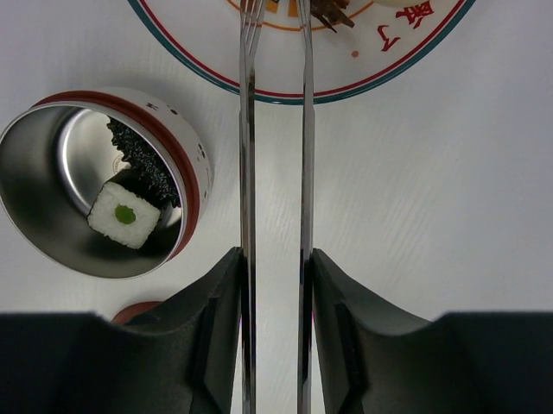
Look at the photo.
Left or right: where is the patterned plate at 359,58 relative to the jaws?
Right, that's it.
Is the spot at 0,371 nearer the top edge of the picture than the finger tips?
No.
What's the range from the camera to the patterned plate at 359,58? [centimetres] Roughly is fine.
About 19 centimetres.
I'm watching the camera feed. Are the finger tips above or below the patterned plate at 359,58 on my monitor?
The finger tips appear below the patterned plate at 359,58 in the camera image.
